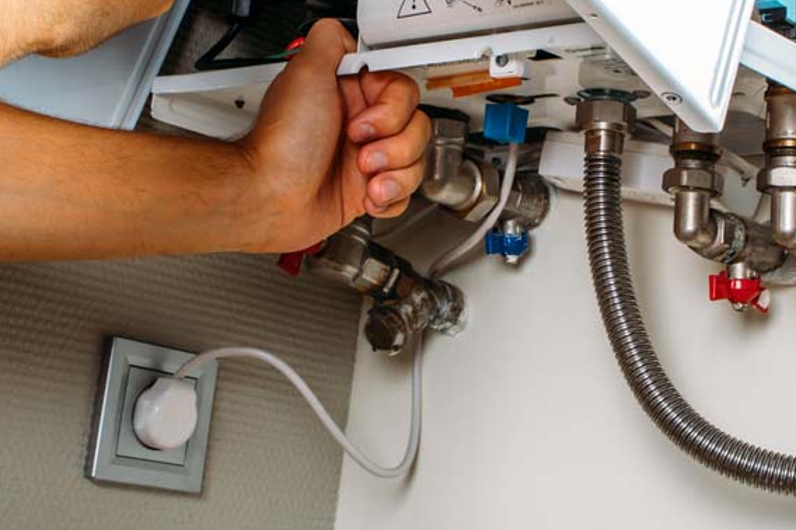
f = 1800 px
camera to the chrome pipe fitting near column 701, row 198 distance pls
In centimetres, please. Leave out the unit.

86.9

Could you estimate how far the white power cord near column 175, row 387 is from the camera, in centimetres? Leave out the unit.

101.6

